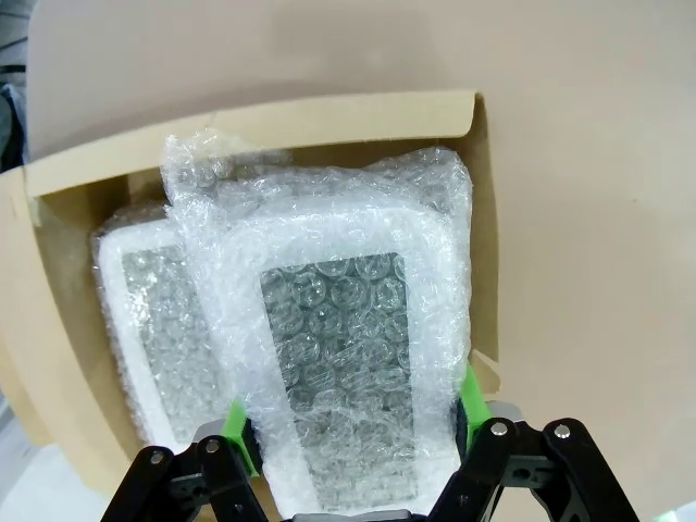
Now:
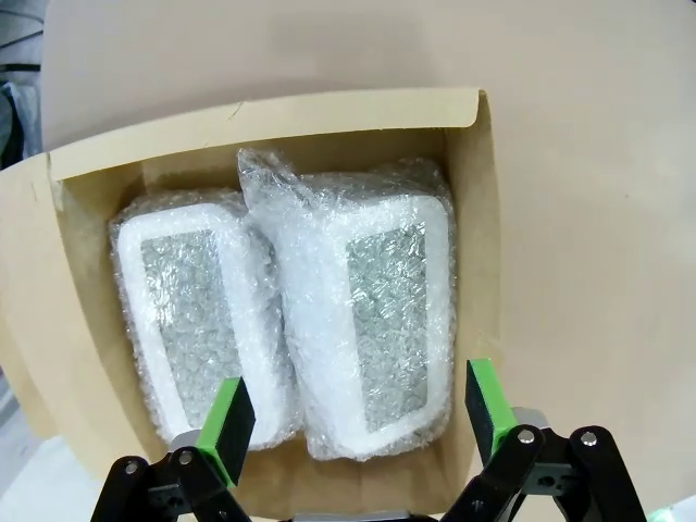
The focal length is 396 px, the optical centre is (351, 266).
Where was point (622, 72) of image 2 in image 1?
[625, 71]
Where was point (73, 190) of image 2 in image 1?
[51, 205]
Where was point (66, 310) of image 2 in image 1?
[49, 325]
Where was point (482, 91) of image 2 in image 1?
[478, 95]
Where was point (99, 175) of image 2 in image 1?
[79, 187]
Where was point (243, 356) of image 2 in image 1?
[225, 375]
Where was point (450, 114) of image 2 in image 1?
[442, 122]
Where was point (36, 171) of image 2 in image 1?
[14, 186]
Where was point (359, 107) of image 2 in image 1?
[337, 115]
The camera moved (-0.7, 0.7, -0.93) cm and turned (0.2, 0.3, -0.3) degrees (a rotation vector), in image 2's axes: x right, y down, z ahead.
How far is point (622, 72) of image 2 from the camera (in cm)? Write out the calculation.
In image 1: (625, 71)
Lens distortion: too large to triangulate
Depth ≈ 18.8 cm
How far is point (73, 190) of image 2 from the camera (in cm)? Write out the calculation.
In image 1: (51, 205)
Lens distortion: too large to triangulate
Depth ≈ 15.0 cm
